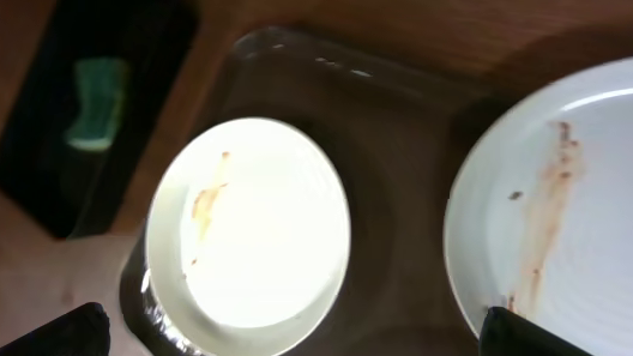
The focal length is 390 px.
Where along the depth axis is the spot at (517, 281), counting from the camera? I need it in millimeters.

230 millimeters

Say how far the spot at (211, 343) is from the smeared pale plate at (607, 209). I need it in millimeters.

272 millimeters

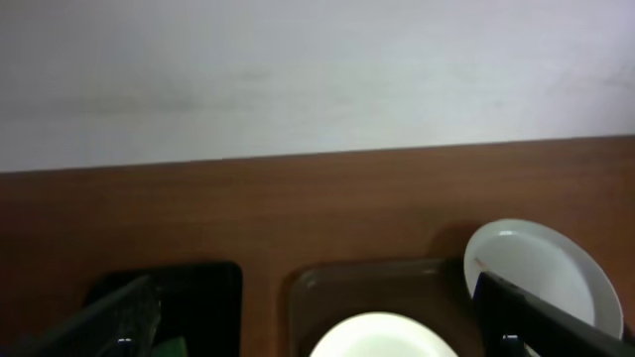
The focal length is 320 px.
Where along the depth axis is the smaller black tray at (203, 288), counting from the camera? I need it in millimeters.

433 millimeters

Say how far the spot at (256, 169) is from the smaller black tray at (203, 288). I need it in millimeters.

241 millimeters

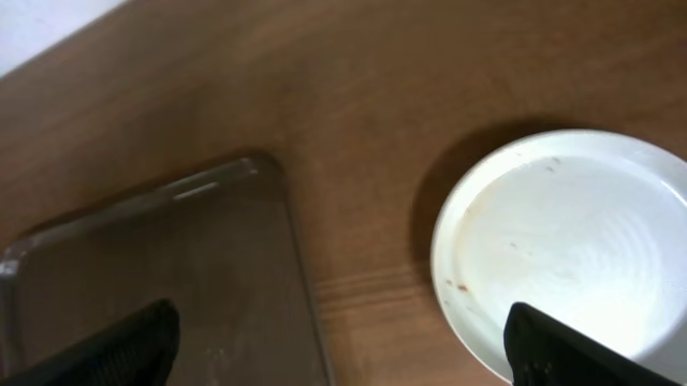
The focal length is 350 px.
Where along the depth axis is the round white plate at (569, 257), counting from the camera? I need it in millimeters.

254 millimeters

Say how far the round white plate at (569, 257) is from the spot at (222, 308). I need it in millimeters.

305 millimeters

